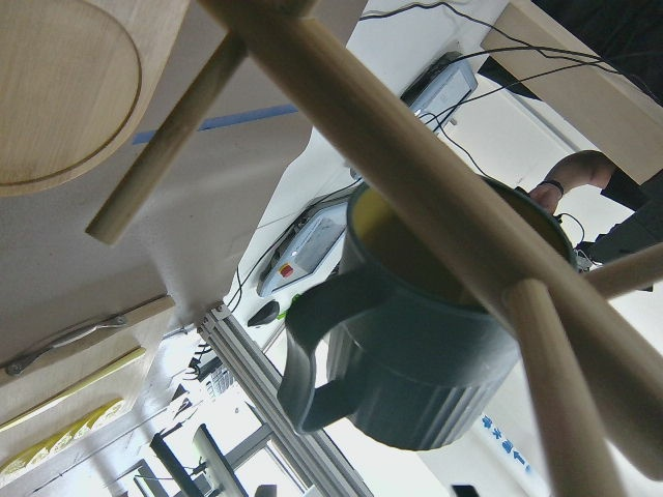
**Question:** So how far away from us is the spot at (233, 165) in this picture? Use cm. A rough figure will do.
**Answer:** It's roughly 45 centimeters from the lens.

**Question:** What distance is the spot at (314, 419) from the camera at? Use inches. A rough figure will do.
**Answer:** It's about 8 inches away.

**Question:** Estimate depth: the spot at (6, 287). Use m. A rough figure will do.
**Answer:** It's 0.37 meters away.

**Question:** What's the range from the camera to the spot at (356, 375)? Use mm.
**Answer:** 205 millimeters or so.

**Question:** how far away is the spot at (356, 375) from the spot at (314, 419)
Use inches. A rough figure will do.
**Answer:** My estimate is 1 inch.

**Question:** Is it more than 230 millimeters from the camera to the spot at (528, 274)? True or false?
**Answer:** False

